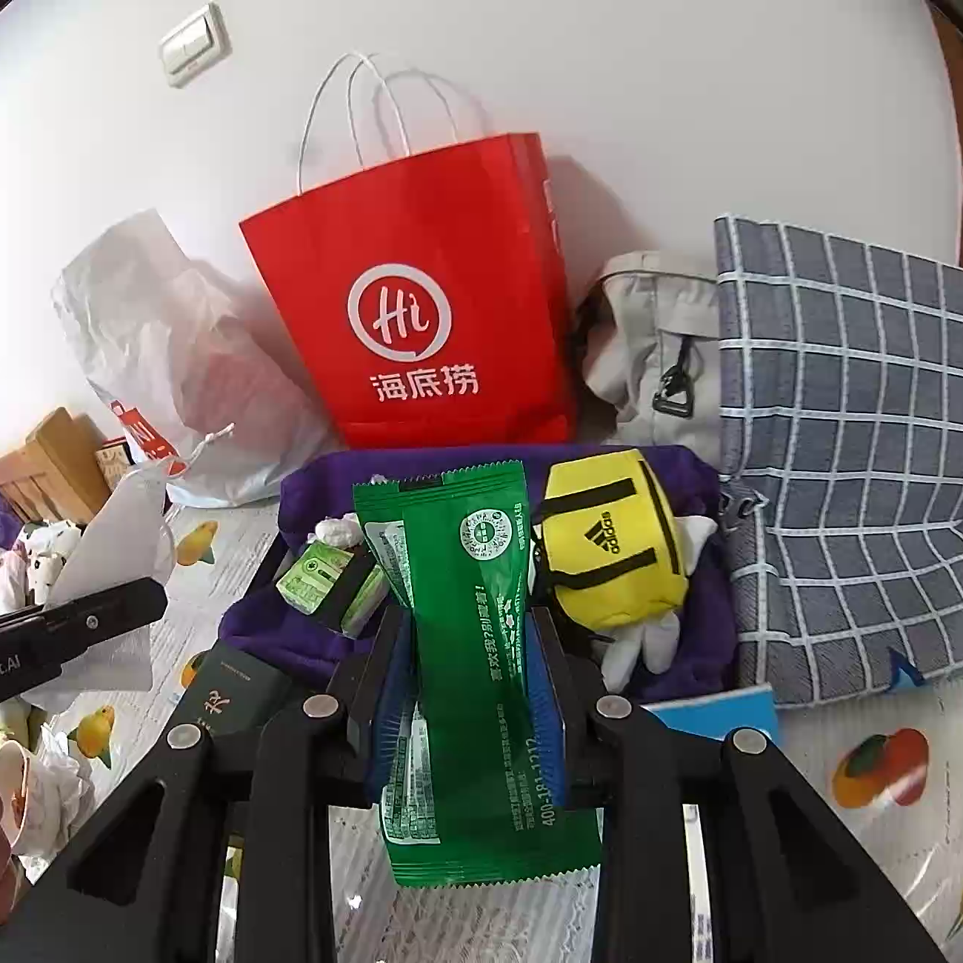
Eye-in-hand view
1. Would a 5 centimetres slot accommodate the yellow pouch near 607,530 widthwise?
no
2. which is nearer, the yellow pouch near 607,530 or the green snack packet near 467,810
green snack packet
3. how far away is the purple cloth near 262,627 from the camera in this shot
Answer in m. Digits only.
0.320
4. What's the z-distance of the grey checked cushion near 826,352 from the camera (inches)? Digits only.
8.4
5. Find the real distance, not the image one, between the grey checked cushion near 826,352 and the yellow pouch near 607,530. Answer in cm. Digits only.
18.9
